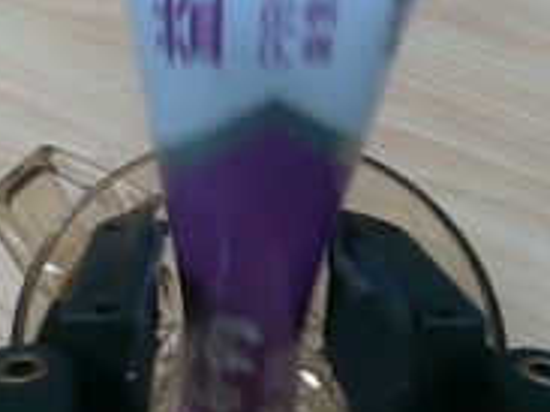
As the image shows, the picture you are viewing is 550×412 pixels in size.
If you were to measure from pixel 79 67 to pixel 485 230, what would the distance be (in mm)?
169

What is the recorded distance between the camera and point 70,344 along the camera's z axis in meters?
0.072

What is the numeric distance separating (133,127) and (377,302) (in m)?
0.186

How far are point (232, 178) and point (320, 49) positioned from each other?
17mm

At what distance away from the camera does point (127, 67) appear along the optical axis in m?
0.268

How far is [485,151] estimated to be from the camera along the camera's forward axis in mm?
252

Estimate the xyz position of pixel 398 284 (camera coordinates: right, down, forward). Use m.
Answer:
(0.015, 0.010, 0.083)

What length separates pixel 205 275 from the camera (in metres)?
0.084

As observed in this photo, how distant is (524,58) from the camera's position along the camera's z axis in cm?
27.8

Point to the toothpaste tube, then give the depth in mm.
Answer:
(250, 251), 82 mm

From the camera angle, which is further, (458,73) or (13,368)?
(458,73)

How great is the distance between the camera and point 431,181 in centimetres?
24.3

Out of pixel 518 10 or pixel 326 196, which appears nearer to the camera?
pixel 326 196

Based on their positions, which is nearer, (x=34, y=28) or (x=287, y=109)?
(x=287, y=109)

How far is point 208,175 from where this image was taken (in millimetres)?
76

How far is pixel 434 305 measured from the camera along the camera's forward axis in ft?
0.257

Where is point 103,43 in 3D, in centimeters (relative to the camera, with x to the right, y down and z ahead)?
(-7.4, -7.0, 27.6)

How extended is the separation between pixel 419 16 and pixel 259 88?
0.237 meters
